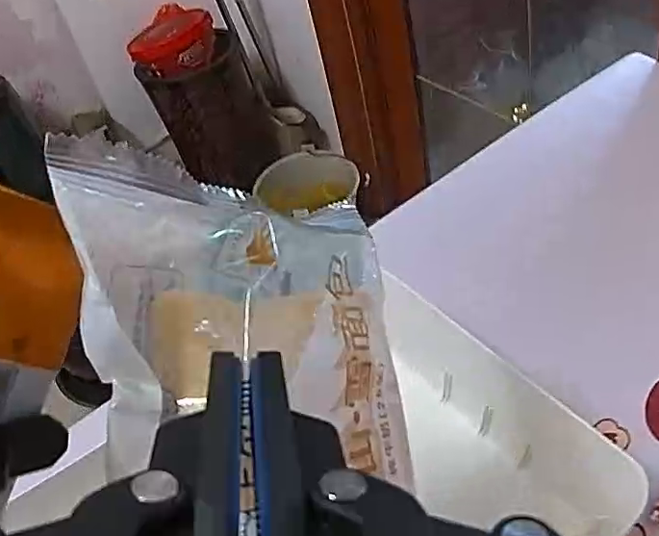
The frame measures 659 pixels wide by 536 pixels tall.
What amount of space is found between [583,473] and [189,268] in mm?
274

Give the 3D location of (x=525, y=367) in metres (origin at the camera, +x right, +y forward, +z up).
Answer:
(0.146, 0.415, -0.074)

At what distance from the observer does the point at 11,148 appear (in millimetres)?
1193

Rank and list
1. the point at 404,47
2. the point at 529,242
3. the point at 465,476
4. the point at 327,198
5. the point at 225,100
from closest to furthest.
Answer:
the point at 465,476
the point at 529,242
the point at 404,47
the point at 225,100
the point at 327,198

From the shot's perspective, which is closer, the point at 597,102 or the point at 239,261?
the point at 239,261

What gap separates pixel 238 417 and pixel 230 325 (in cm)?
4.2

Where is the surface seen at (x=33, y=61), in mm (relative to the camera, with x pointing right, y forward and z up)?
(-765, 1327, 536)

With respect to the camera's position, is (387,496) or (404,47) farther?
(404,47)

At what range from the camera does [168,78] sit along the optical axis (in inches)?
47.58

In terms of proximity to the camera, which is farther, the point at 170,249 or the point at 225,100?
the point at 225,100

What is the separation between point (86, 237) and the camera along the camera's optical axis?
13.3 centimetres

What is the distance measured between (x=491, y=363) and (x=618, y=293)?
6.96 inches

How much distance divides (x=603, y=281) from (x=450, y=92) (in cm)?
76.9

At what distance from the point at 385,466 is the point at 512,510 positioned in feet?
0.805

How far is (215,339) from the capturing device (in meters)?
0.142

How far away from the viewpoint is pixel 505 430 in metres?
0.362

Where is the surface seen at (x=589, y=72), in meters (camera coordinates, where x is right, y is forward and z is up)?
(0.403, 0.799, 0.282)

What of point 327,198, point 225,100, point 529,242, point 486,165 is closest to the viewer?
point 529,242

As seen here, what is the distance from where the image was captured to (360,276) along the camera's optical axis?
0.543 ft

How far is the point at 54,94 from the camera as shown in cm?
141.3

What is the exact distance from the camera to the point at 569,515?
33.0 centimetres

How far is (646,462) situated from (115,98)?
1.487 meters

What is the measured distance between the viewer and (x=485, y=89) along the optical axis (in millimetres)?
1040
